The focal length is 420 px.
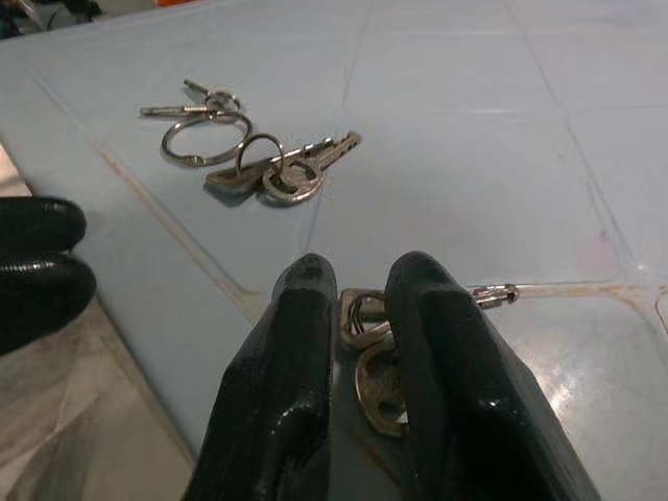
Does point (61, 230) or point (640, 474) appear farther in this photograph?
point (61, 230)

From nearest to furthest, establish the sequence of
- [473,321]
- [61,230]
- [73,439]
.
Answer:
[473,321], [73,439], [61,230]

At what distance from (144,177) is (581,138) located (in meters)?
0.173

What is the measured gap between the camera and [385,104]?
0.626 feet

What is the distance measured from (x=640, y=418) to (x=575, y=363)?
0.051ft

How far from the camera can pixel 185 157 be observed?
16.9cm

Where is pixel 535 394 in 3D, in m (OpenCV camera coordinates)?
(0.032, 0.024, 0.068)

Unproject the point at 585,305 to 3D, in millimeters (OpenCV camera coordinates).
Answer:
(66, 16, 113)

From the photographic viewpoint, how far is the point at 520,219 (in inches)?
5.35

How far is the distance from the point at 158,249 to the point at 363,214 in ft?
0.223

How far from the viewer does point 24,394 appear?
0.101m

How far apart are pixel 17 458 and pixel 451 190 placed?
14.0 cm

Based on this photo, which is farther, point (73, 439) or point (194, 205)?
point (194, 205)

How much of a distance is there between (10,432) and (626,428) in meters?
0.135

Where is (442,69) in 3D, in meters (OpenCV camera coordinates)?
(0.053, -0.090, 0.216)

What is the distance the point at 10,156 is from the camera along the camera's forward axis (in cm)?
18.0

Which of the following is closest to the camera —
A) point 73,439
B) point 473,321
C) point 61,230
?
point 473,321

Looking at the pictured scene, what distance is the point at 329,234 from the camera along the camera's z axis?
5.37 inches

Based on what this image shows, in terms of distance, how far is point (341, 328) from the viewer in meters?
0.112

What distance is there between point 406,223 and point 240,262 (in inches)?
2.15

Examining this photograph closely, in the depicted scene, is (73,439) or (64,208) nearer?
(73,439)

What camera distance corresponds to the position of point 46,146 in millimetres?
184

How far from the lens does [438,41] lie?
0.245 meters
